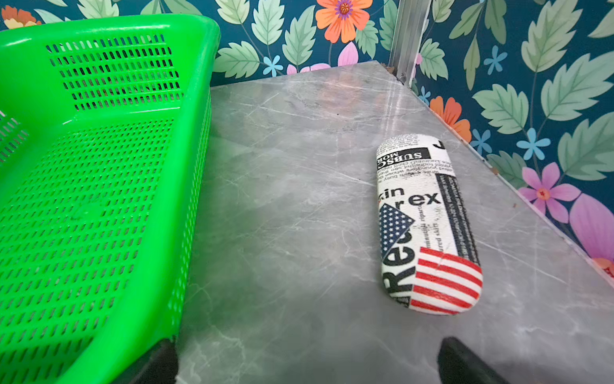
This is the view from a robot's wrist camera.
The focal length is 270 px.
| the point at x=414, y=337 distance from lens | 170 mm. |
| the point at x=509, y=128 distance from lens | 301 mm. |
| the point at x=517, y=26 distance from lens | 279 mm. |
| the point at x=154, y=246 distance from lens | 101 mm. |
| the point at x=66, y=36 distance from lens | 284 mm. |
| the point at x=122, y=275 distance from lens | 195 mm. |
